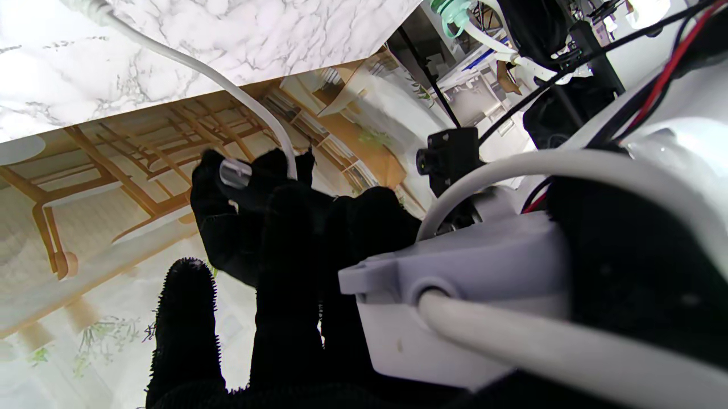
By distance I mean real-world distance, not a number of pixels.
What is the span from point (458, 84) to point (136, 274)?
284.3 cm

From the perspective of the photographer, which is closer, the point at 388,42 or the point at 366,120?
the point at 366,120

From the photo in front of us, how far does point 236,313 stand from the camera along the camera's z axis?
588mm

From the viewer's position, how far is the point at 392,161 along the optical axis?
1070mm

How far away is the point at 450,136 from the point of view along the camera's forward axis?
19.0 cm

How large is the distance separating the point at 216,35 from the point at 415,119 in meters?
0.942

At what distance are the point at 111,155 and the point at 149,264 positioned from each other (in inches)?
10.97

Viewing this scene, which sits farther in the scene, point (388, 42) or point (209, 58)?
point (388, 42)

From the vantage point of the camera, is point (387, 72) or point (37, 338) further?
point (387, 72)

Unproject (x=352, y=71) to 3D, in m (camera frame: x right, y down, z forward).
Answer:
(-0.013, -0.535, 1.216)

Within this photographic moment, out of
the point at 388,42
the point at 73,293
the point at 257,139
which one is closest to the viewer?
the point at 73,293

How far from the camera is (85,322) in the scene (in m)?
0.484

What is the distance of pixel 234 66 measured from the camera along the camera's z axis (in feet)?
1.631

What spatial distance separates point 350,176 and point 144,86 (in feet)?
1.939

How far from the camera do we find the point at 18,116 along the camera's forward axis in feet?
1.073

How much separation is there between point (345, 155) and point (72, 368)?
30.27 inches

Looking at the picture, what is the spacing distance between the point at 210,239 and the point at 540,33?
92.7 cm

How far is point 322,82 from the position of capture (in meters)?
1.196

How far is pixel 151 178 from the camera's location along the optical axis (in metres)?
0.660

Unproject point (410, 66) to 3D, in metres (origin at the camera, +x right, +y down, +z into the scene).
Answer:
(0.232, -0.601, 1.315)

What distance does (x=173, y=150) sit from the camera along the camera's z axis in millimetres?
730

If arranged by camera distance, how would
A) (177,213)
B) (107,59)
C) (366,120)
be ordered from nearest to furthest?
(107,59) → (177,213) → (366,120)

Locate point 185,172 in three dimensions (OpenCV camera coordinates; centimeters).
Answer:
(-38.8, -8.0, 70.2)
